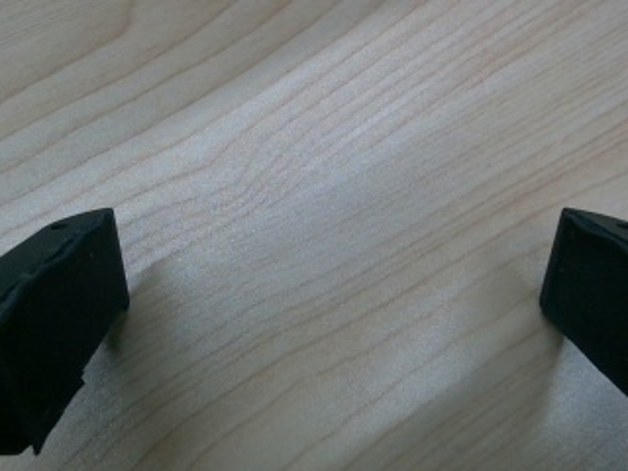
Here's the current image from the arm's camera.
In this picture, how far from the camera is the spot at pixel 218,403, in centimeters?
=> 9.1 cm from the camera.
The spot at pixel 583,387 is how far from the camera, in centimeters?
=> 9.5 cm.
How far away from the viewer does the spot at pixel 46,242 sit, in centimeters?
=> I'd estimate 6.9 cm.
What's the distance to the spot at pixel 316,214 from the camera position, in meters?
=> Approximately 0.108 m.
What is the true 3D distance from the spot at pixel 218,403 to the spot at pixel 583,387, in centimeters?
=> Just about 8.0 cm.
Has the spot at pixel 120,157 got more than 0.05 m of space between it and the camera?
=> Yes.
